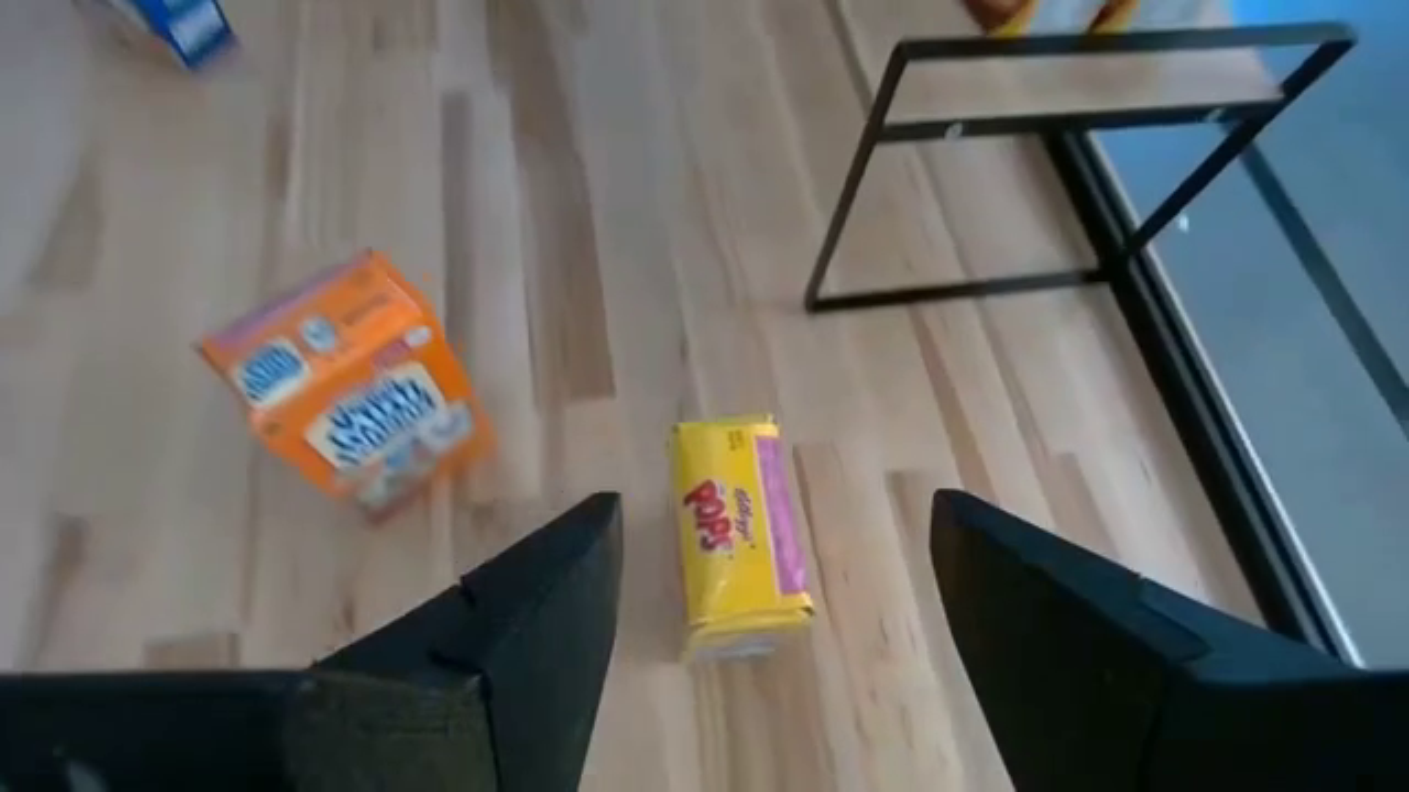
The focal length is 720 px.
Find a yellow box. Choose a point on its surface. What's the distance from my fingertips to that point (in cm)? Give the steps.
Where the fingertips would meet: at (788, 519), depth: about 10.9 cm
Yellow box: at (738, 540), depth: about 23.4 cm
Forward = object depth - fingertip depth = 23.4 - 10.9 = 12.5 cm
Right of the fingertips: about -0.4 cm
Down from the fingertips: about 2.8 cm
Distance = sqrt(forward^2 + right^2 + down^2) = sqrt(12.5^2 + (-0.4)^2 + 2.8^2) = 12.8 cm
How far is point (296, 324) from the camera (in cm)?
25.0
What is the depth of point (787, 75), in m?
0.506
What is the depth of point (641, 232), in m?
0.436
